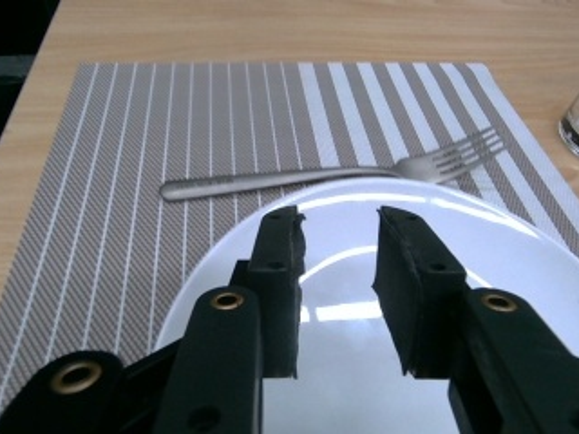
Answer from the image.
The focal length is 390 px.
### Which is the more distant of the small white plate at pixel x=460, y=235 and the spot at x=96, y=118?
The spot at x=96, y=118.

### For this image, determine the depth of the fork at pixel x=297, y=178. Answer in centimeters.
About 24.3 cm.

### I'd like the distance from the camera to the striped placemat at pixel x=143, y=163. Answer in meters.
About 0.246 m.

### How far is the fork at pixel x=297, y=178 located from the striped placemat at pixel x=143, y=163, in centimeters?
About 9.6 cm.

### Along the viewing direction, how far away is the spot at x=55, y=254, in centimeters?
About 18.3 cm.

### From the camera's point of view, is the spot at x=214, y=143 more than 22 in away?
No.

